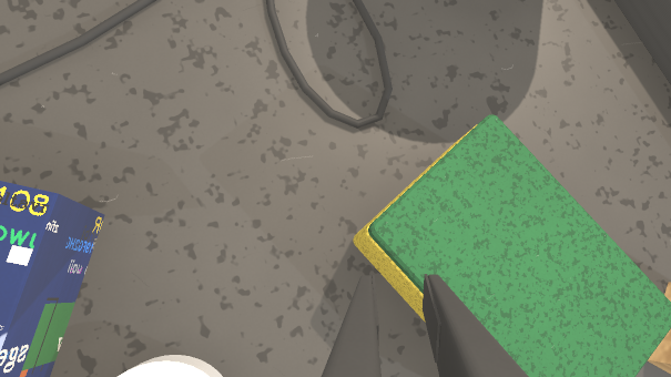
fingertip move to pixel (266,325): 4.2cm left, 3.0cm down and 2.4cm forward
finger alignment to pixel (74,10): 11.5cm left and 7.0cm up
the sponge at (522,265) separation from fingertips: 4.5cm
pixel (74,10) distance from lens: 16.7cm
